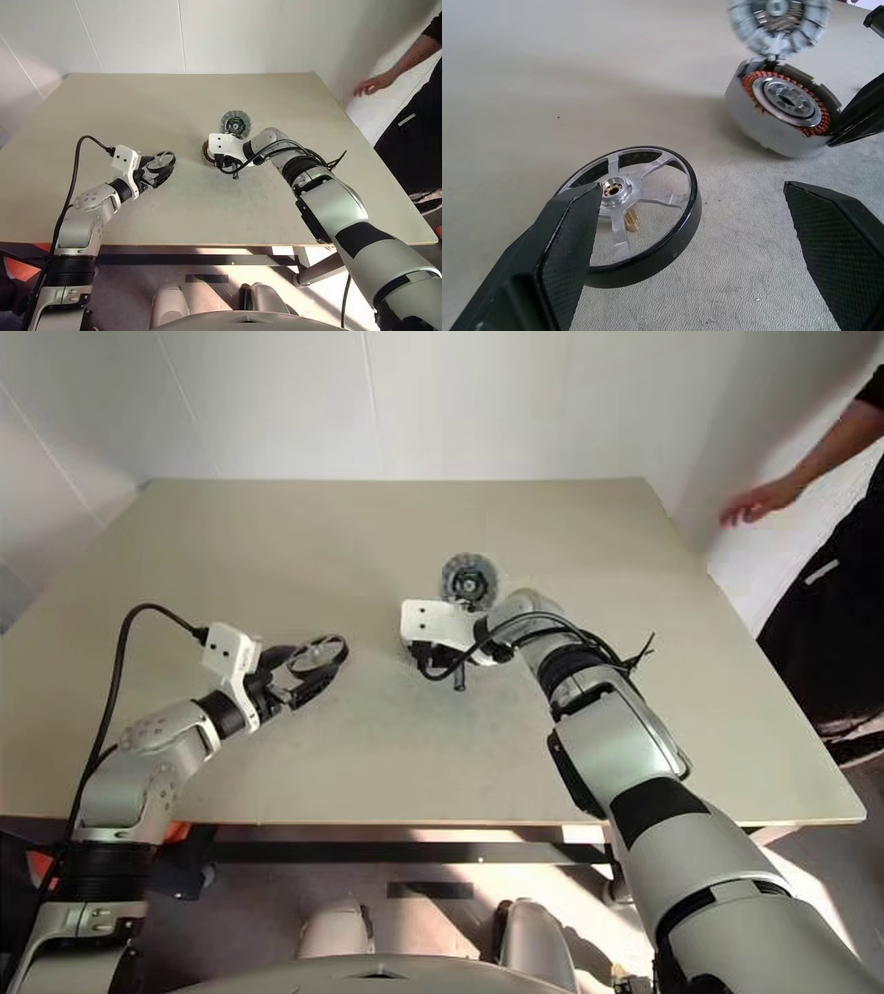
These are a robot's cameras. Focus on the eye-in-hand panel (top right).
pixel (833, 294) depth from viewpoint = 7.3 centimeters
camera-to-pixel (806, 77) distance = 21.1 centimeters
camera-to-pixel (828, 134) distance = 18.6 centimeters
